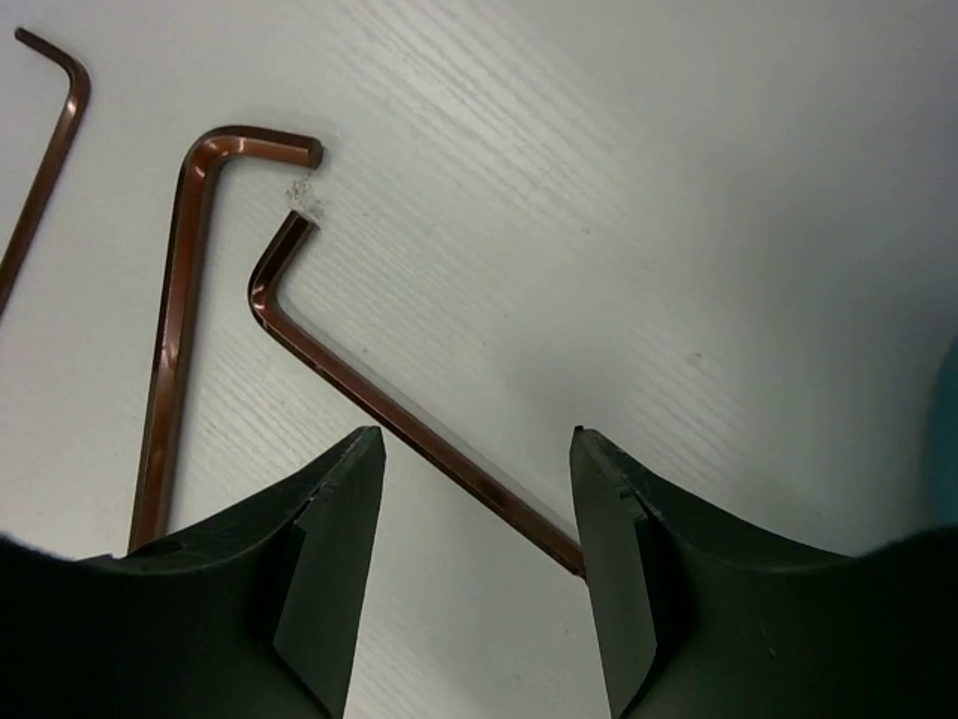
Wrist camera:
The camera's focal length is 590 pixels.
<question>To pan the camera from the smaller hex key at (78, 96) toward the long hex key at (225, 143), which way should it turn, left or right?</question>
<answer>right</answer>
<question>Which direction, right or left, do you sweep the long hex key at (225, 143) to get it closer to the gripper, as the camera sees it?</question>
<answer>right</answer>
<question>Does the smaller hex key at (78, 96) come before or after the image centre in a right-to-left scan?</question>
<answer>after</answer>
